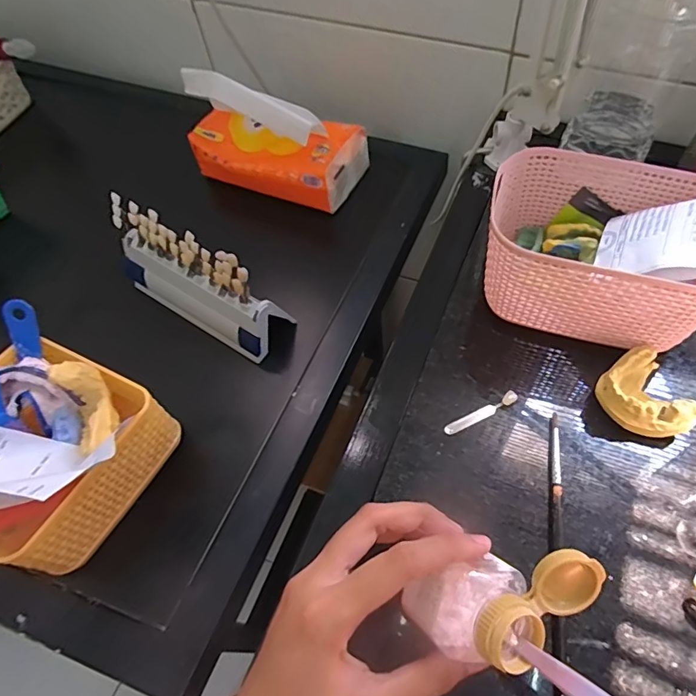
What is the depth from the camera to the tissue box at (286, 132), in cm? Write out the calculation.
Edge pixels: (183, 88), (369, 159)
Actual size across the view ≈ 22.5 cm
Apparent size = √((369 - 183)² + (159 - 88)²) = 199 px
Focal length ≈ 470 px
Distance = focal length · actual size / apparent size = 470 · 22.5 / 199 = 53.1 cm
